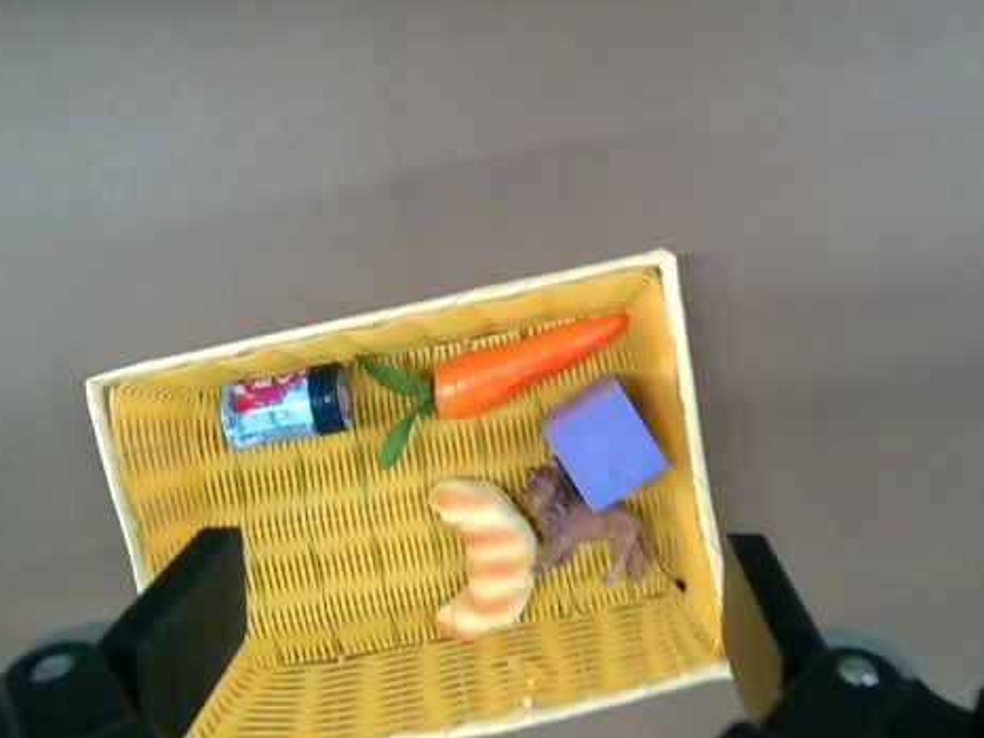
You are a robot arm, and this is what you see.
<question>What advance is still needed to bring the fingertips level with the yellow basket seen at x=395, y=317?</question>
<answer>36.3 centimeters</answer>
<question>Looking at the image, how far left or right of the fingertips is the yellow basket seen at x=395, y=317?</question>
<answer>8.3 centimeters to the left</answer>
